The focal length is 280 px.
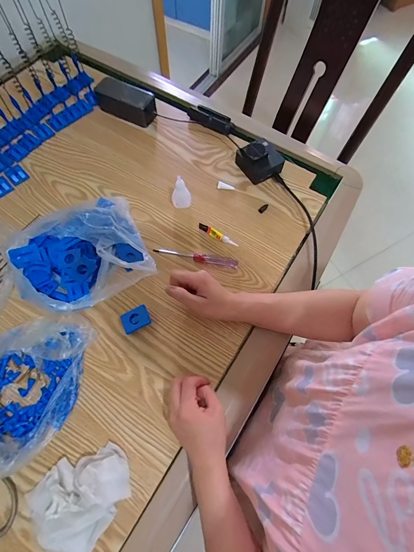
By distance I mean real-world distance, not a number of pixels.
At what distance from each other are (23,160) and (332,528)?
2.490 feet

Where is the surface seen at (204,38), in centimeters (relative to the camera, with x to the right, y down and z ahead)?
(-2.0, -175.6, 209.1)

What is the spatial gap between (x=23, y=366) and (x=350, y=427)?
448 mm

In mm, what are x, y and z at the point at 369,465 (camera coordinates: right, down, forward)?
(130, 152, 228)

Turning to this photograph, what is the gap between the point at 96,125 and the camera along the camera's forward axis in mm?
646

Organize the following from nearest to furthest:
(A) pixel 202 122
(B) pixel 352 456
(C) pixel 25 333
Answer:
(B) pixel 352 456, (C) pixel 25 333, (A) pixel 202 122

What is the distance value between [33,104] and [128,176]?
29.8 centimetres

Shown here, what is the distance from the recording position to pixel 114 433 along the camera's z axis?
0.40 metres

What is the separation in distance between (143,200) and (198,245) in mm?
150

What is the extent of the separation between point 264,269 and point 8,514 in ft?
1.65

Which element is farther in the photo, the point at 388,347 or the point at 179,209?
the point at 179,209

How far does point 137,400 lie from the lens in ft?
1.37

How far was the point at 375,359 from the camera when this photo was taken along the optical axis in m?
0.27

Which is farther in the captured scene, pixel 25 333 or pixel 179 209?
pixel 179 209

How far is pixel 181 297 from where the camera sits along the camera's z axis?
0.41 meters

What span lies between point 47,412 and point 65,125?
0.59m

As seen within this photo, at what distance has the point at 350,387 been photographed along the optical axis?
0.906 feet

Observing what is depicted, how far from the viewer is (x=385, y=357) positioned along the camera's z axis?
0.27 m

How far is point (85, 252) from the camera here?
492 millimetres

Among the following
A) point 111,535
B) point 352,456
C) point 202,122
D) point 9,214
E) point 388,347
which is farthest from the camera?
point 202,122

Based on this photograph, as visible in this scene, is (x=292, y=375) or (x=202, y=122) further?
(x=202, y=122)

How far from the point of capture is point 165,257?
511 millimetres

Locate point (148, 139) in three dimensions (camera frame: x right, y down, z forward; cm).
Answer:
(-12.8, -30.2, 62.5)
